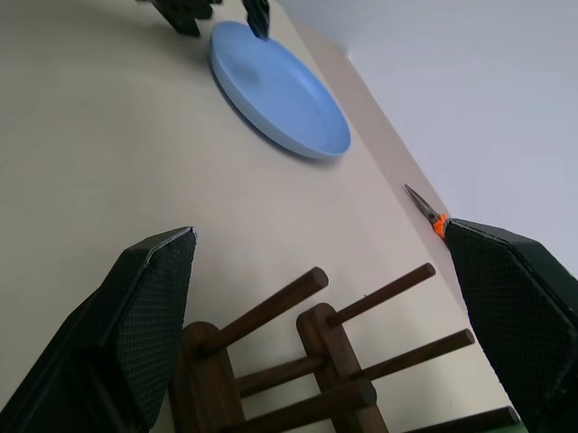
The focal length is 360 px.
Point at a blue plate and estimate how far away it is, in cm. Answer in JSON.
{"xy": [265, 81], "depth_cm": 40.9}
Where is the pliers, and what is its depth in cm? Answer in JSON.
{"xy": [436, 221], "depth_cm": 53.0}
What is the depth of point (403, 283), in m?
0.207
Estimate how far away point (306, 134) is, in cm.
39.6
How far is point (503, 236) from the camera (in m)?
0.077
